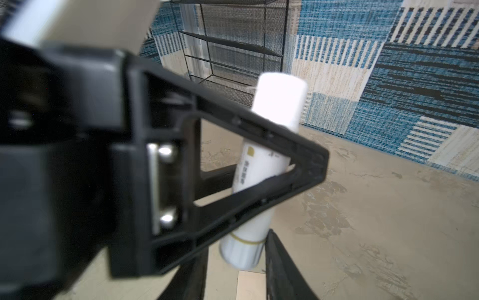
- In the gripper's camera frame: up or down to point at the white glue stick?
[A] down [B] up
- B
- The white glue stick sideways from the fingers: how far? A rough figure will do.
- 2 cm to the right
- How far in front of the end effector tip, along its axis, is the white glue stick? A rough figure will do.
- 1 cm
